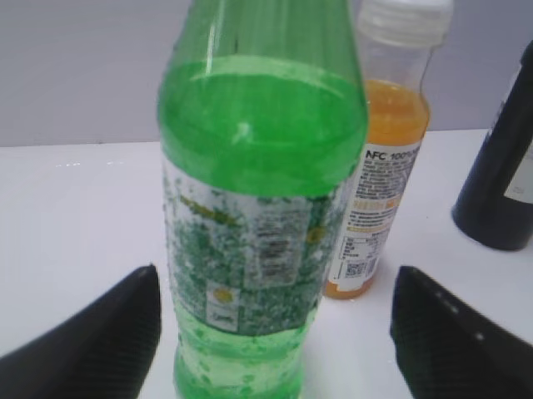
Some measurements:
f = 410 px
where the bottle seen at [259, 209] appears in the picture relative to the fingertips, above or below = above
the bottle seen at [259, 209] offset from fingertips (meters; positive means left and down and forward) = 0.005, -0.031, -0.006
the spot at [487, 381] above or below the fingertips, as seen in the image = below
